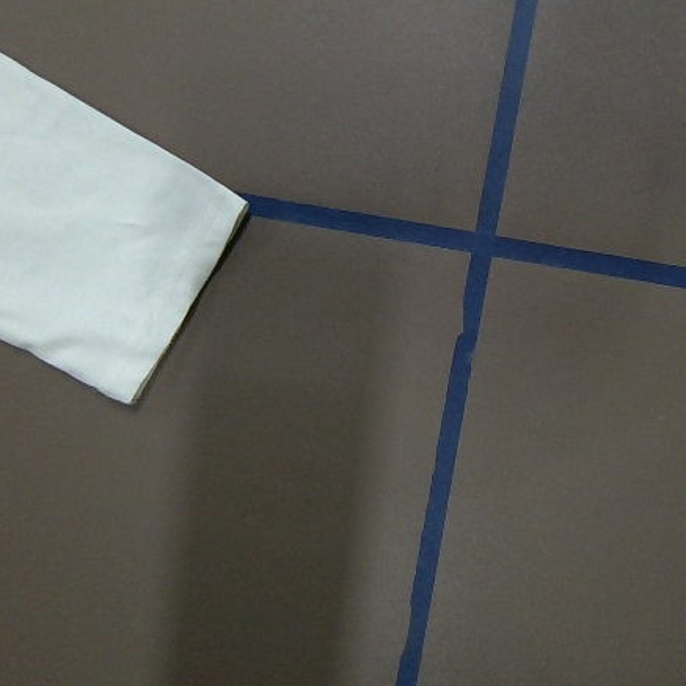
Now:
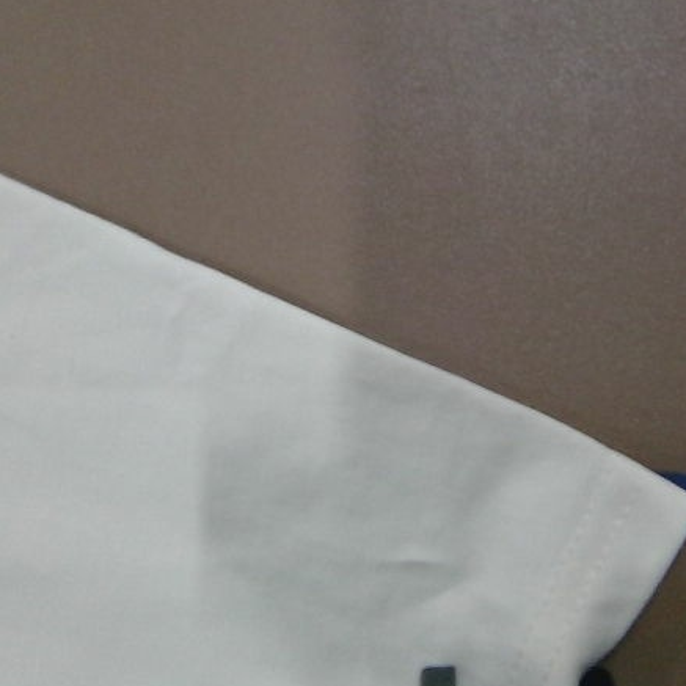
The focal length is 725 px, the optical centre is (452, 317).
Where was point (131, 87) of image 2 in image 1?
out of view
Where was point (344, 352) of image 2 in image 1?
[109, 128]
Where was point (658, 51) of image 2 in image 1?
[266, 6]
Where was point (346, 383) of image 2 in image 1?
[108, 142]
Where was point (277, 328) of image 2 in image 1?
[79, 114]
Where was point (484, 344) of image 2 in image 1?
[173, 132]
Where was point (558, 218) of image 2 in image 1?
[212, 79]
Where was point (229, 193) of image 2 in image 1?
[63, 48]
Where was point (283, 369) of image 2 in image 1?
[81, 133]
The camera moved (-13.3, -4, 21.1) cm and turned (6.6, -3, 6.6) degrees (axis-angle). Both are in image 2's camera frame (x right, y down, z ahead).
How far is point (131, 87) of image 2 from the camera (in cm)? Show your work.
Match in image 1: out of view, so can't triangulate
Depth: about 17.4 cm
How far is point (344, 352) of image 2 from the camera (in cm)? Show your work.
Match in image 1: (109, 128)
Lens distortion: small
With the camera's turn undone = (109, 128) rotated by (-6.6, 3, -6.6) degrees = (147, 255)
Disparity in x = 147 - 344 = -197 px
Pixels from centre = 147 - 452 = -305 px
Depth = (focal length * move right - pixels from centre * move ahead) / disparity = (725 * (-13.3) - (-305) * 21.1) / (-197) = (-9642.5 - (-6435.5)) / (-197) = -3207 / (-197) = 16.3 cm
